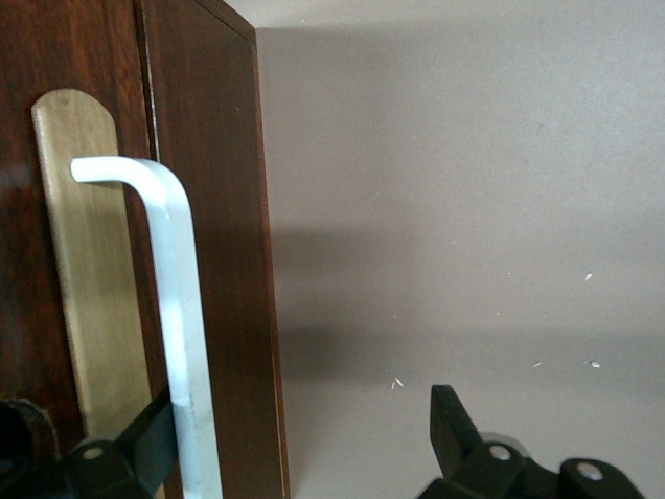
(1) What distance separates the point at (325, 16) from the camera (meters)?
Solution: 0.248
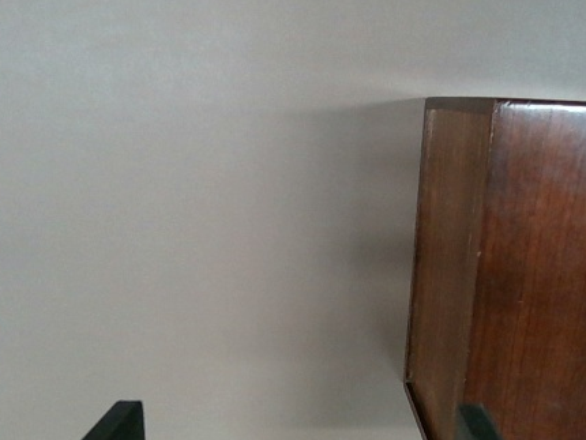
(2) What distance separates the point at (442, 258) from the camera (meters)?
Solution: 0.480
